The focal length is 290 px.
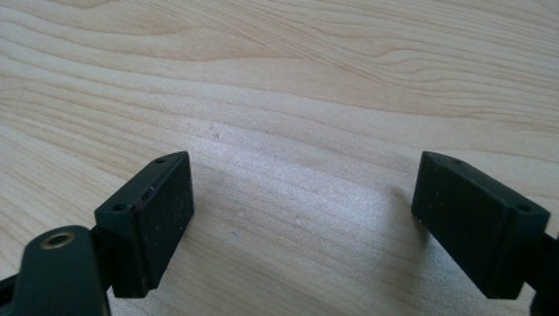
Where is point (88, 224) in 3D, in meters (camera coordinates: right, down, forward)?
(-0.068, 0.024, 0.102)

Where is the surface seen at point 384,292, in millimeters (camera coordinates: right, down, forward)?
(34, 44, 92)

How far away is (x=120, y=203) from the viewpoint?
0.202 ft

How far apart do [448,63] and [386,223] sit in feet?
0.286

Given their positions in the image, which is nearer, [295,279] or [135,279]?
[135,279]

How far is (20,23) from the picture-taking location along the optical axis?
148 millimetres

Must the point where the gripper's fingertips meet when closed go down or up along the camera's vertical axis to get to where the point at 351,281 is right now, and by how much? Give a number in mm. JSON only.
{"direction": "down", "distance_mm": 34}

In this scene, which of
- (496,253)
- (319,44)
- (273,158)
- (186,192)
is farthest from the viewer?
(319,44)

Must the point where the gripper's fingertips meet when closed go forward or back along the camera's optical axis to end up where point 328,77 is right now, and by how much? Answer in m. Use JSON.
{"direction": "forward", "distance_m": 0.019}

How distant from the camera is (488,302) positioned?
88 mm

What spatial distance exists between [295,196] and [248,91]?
0.174ft

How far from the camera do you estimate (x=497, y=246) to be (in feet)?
0.204

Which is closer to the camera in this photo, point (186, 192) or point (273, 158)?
point (186, 192)

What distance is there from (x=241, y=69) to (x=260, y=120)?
30 millimetres

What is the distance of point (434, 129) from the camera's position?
120 millimetres

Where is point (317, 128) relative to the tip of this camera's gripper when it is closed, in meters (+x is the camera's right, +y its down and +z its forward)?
(0.007, -0.019, 0.007)

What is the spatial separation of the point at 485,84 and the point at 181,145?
13.8cm

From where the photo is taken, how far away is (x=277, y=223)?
102mm

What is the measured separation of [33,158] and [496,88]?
0.200m

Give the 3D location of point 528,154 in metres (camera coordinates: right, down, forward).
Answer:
(0.100, -0.001, 0.115)

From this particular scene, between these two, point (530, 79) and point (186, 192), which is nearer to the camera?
point (186, 192)

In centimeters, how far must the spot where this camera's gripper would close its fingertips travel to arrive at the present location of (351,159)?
2.0

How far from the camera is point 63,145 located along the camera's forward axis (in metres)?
0.116

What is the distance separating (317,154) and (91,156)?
0.294 feet

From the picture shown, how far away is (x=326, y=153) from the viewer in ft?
0.375

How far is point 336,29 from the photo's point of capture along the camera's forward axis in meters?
0.146

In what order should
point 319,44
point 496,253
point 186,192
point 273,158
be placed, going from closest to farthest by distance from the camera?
point 496,253
point 186,192
point 273,158
point 319,44
